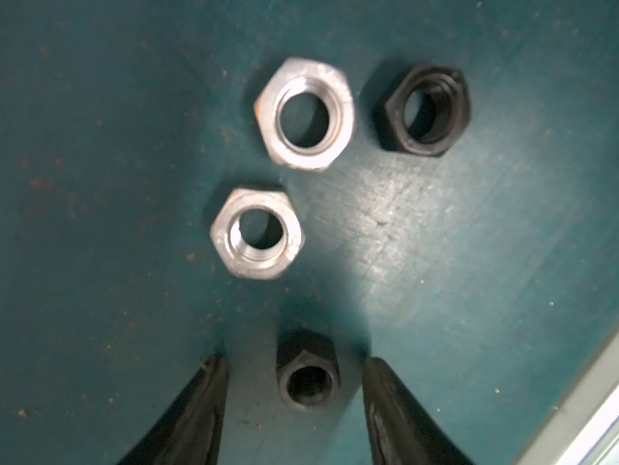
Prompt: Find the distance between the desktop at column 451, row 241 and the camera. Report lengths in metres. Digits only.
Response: 0.088

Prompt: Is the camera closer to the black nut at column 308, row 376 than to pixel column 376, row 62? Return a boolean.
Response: false

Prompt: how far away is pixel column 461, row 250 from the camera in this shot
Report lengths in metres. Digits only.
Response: 0.089

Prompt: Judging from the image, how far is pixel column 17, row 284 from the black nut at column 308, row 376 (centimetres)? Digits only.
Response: 9.7

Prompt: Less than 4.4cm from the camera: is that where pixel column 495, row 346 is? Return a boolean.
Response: false

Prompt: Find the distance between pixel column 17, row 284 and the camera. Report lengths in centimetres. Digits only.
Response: 7.6

